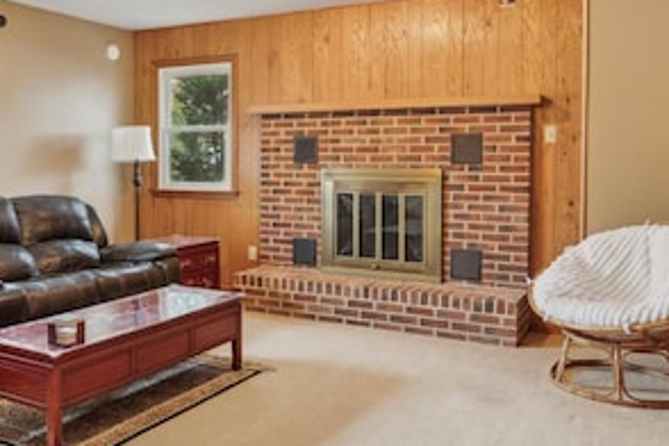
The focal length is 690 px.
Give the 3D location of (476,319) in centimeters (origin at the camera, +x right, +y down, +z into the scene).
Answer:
(90, 61, 475)

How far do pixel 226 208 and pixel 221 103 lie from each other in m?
0.94

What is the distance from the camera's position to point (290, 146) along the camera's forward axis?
5.69m

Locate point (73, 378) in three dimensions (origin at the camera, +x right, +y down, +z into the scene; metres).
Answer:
(-1.07, 0.63, 2.80)

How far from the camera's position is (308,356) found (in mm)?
4264

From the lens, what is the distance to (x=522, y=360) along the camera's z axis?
434cm

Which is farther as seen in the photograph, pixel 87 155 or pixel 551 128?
pixel 87 155

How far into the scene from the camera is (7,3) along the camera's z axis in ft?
16.1

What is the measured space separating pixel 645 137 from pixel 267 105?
110 inches

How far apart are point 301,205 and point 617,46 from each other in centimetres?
258

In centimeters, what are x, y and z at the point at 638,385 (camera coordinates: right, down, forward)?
(155, 82, 392)

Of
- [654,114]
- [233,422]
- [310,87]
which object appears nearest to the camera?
[233,422]

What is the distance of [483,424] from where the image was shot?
3.32m

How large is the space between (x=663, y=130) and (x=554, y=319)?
1.66m

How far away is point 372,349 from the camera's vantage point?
176 inches

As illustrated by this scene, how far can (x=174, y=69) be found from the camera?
6188 mm

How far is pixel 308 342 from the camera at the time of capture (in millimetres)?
4580

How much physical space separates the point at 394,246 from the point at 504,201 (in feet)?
2.85

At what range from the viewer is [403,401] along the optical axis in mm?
3571

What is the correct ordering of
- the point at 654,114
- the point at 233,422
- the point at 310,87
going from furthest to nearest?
the point at 310,87, the point at 654,114, the point at 233,422

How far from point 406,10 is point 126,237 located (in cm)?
330

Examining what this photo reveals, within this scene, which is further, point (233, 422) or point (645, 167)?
point (645, 167)

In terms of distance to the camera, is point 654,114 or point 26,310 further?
point 654,114
